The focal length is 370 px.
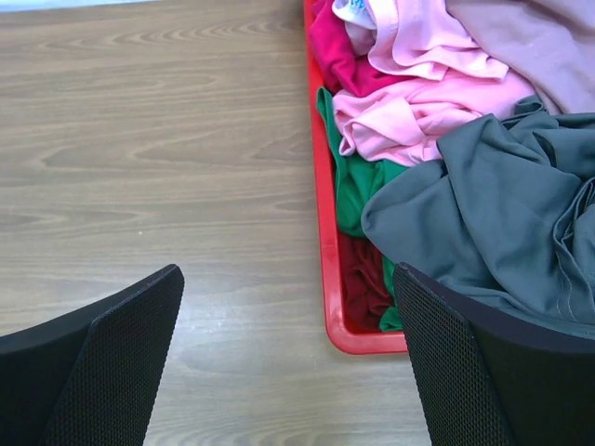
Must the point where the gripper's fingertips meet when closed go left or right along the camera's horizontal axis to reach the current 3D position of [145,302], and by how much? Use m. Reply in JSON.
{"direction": "left", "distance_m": 0.044}

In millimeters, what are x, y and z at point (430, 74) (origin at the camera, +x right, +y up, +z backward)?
(98, 113, -273)

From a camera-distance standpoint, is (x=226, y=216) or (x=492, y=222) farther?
(x=226, y=216)

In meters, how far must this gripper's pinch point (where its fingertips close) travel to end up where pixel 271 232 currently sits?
0.209

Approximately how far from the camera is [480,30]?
27.1 cm

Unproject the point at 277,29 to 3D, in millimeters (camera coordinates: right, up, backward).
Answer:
(-28, 239, -443)

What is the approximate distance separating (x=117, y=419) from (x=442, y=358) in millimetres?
91

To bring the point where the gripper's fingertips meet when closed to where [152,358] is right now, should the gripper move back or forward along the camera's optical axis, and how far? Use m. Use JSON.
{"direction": "back", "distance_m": 0.027}

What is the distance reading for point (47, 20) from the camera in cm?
48.3

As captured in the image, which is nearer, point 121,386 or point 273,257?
point 121,386

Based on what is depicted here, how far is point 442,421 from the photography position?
4.04 inches

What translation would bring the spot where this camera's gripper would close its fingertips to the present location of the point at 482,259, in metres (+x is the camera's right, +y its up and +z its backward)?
(0.133, -0.005, -0.104)

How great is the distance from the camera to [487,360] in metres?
0.077

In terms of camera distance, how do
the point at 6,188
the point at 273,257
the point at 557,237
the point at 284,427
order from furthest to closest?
the point at 6,188, the point at 273,257, the point at 284,427, the point at 557,237

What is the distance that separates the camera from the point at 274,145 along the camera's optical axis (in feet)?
1.277

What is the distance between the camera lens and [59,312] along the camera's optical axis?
0.348m

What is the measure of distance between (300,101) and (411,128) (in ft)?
0.565

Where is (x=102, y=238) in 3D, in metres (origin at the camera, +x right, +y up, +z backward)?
(-0.202, -0.014, -0.370)

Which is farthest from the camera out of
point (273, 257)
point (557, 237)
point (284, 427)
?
point (273, 257)

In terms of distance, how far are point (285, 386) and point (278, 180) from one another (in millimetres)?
195

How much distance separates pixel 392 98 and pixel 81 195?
33.2 centimetres

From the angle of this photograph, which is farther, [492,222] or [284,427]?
[284,427]

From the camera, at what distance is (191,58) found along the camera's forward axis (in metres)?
0.440

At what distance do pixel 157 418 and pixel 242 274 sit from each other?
0.141m

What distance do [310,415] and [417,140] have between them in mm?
237

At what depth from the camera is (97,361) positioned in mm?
89

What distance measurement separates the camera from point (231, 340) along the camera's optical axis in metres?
0.326
